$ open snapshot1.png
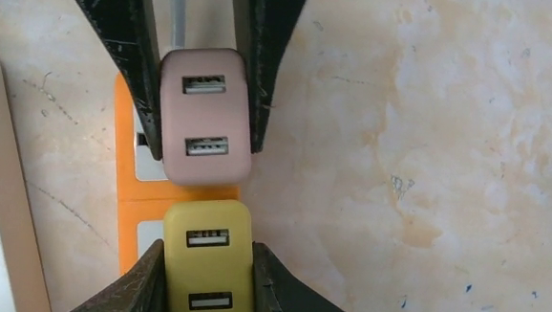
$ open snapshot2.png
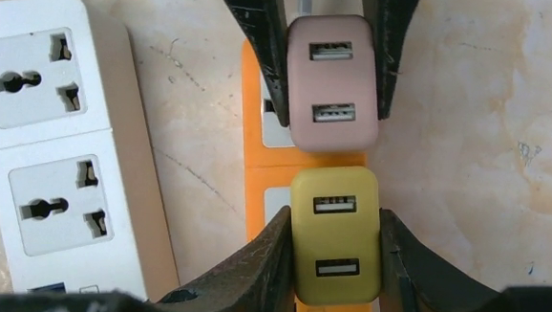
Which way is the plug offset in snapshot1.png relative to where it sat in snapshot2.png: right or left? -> left
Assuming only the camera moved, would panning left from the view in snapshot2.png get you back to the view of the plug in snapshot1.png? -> no
